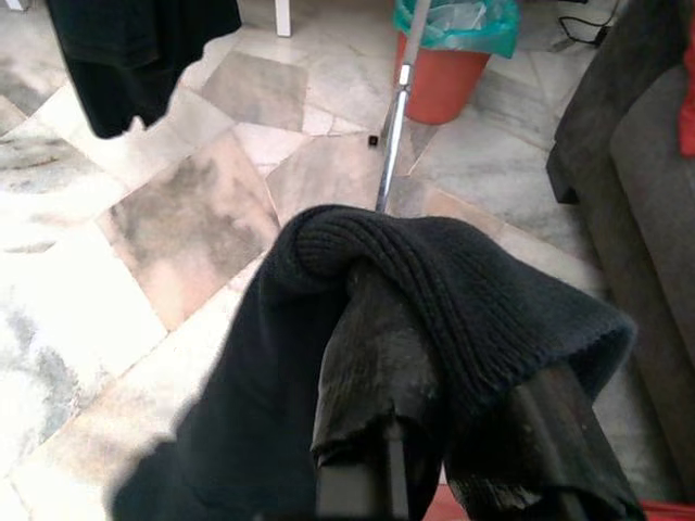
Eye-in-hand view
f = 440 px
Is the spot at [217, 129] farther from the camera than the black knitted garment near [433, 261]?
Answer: yes
